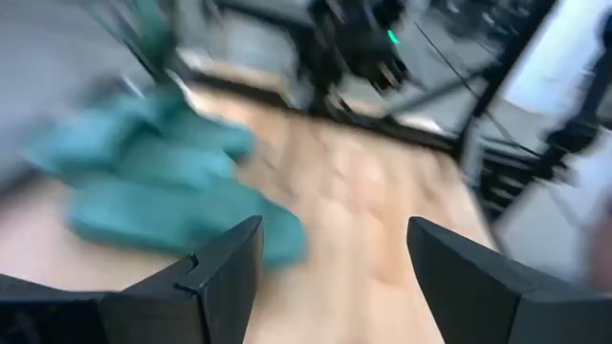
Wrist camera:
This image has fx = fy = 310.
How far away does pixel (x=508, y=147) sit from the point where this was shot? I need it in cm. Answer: 88.5
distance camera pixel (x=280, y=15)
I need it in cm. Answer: 116.7
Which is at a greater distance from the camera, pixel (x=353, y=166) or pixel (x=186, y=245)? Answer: pixel (x=353, y=166)
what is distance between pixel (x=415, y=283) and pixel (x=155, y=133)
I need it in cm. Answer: 46.5
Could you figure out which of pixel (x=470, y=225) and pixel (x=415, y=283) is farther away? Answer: pixel (x=470, y=225)
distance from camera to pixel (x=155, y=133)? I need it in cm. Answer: 49.8
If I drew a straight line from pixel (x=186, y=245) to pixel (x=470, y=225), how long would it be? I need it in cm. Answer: 53.0
